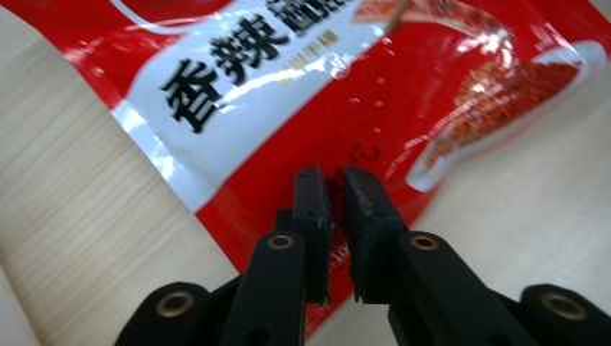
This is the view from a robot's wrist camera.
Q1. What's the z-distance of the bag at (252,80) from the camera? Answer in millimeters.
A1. 102 mm.

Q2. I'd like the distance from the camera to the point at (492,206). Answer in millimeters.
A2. 122 mm.

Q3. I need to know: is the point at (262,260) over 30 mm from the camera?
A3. Yes.

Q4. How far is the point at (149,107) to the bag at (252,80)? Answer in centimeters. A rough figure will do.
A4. 4 cm.

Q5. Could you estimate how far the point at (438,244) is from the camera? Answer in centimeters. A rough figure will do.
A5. 7 cm.

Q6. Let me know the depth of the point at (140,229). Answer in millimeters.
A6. 147 mm.

